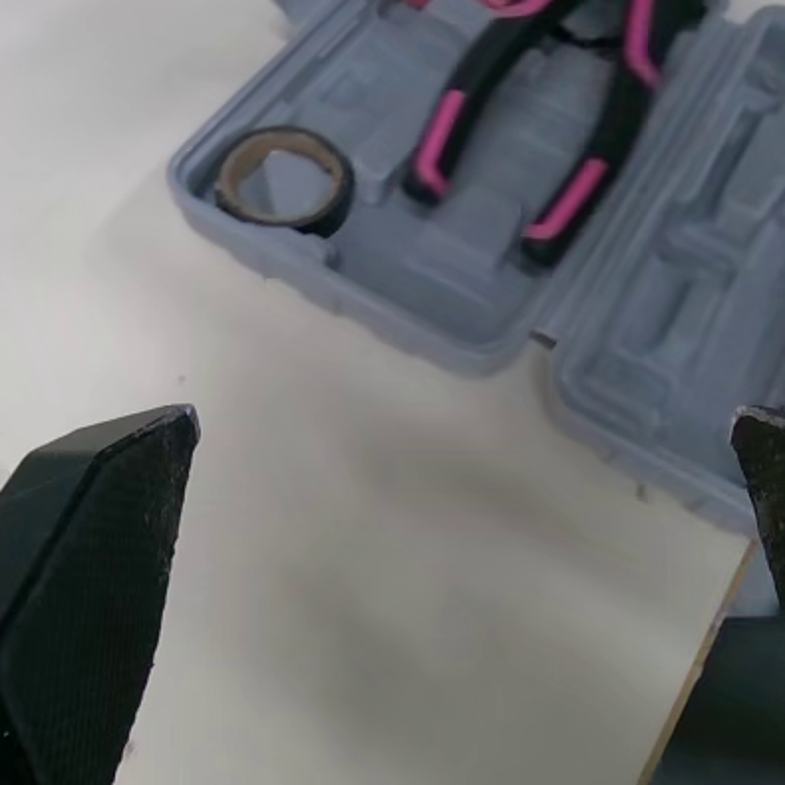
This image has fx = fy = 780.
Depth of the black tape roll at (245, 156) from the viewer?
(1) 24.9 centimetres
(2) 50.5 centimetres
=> 1
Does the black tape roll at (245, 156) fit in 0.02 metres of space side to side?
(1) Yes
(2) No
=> 2
